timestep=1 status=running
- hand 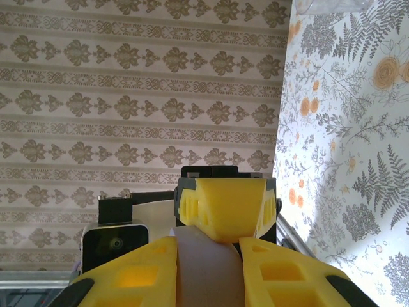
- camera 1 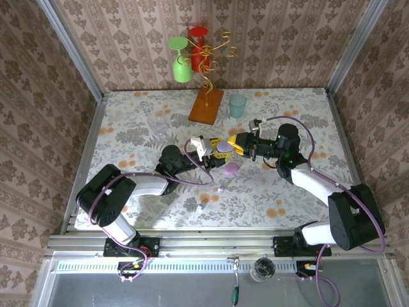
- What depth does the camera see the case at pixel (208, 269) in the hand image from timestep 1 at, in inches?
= 3.1
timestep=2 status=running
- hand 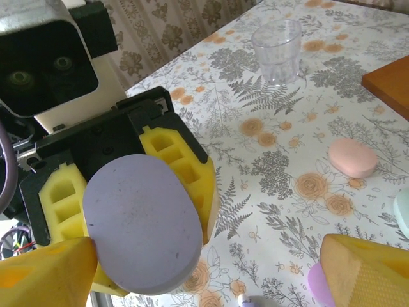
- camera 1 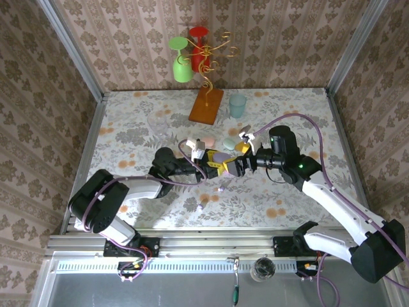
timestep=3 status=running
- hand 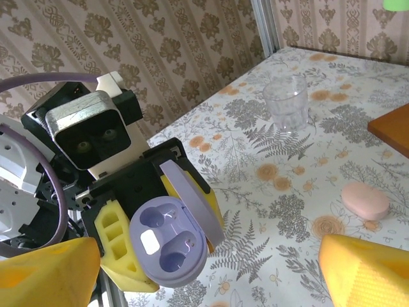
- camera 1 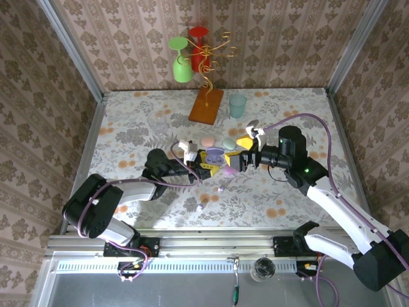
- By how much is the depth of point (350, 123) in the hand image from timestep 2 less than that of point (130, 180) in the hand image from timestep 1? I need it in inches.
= 15.6
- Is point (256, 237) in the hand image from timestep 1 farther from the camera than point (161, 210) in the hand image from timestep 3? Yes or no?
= No
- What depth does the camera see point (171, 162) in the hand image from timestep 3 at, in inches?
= 6.0
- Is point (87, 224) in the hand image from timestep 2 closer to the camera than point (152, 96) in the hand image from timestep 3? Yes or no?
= Yes
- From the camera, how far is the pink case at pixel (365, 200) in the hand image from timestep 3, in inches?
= 13.1
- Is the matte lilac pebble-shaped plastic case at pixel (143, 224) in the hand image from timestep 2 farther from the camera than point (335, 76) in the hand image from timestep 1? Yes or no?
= No
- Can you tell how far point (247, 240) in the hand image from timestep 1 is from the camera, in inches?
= 3.3
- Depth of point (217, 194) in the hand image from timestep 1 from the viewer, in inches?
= 3.9
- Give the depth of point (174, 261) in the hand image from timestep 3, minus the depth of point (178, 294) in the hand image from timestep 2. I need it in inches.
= -6.7
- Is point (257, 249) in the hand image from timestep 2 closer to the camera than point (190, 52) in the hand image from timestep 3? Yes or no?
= Yes
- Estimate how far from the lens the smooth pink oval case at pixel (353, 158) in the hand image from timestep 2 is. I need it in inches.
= 12.4
